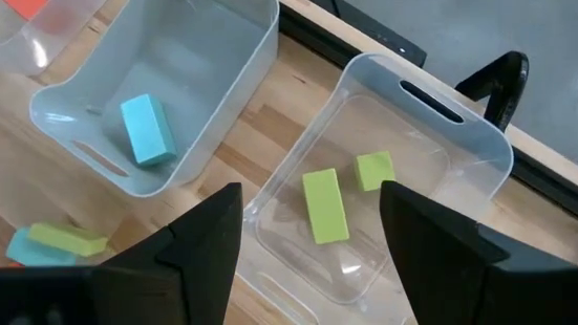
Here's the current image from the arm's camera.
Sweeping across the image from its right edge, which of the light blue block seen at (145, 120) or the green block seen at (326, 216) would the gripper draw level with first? the green block
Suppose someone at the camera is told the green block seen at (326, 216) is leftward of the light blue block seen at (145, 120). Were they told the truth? no
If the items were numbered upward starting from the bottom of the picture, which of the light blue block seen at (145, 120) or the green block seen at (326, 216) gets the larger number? the light blue block
